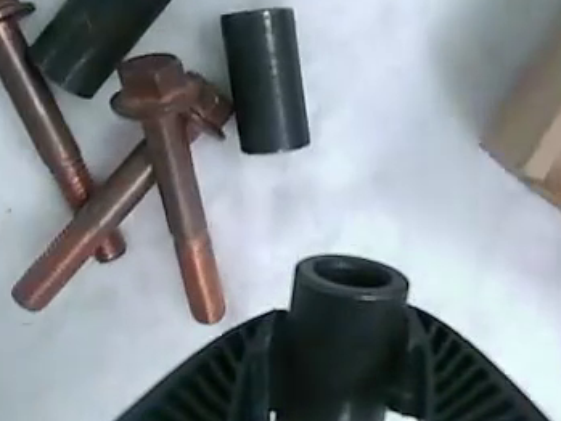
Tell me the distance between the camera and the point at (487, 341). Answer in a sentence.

The range from the camera to the point at (487, 341) is 8 in.

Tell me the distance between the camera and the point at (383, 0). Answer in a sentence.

The range from the camera to the point at (383, 0) is 7 in.

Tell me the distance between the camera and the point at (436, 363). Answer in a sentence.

The range from the camera to the point at (436, 363) is 4 in.

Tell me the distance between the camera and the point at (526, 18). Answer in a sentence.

The range from the camera to the point at (526, 18) is 7 in.

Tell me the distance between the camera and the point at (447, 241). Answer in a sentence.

The range from the camera to the point at (447, 241) is 7 in.

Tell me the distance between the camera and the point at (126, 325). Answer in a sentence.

The range from the camera to the point at (126, 325) is 8 in.

